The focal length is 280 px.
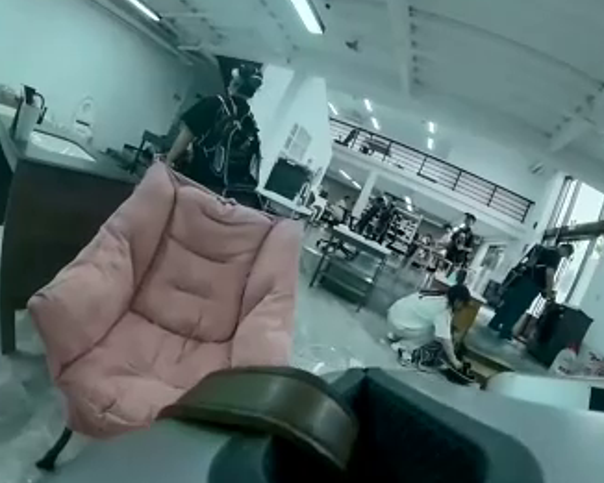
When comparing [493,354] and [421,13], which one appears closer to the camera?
[421,13]

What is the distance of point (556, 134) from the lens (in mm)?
2205

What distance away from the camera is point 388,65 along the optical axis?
3.025 meters

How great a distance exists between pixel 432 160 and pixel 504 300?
8.460ft

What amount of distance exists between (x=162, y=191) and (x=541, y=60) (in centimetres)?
286.3

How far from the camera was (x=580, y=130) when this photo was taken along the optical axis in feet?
5.625

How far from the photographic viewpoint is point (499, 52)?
5.883 ft

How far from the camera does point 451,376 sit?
216.1 centimetres

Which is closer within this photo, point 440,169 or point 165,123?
point 440,169

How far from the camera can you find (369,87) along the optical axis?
10.808 ft

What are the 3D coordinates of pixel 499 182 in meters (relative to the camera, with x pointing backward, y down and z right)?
(-3.896, -1.018, 3.282)

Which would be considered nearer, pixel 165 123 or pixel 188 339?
pixel 188 339

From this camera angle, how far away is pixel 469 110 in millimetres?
2829

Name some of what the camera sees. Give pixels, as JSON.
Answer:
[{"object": "brown strap", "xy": [264, 402]}]

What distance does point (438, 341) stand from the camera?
2.294 m

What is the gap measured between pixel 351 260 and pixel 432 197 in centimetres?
196.7

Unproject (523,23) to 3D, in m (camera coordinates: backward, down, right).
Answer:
(-1.346, -1.685, 1.581)

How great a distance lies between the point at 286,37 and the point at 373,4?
5.865 feet
